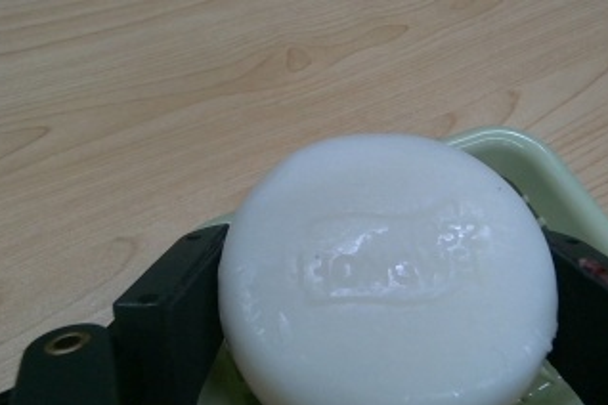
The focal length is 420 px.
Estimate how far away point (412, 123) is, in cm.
17.3
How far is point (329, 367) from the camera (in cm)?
6.7
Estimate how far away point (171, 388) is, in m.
0.068
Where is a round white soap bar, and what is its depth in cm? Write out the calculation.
Pixel: (389, 291)
Endpoints: (220, 296), (555, 296)
Span in the image = 555 - 220 = 335 px
Real span ≈ 6.2 cm
Depth = focal length * real span / span in the image = 420 * 6.2 / 335 = 7.8 cm
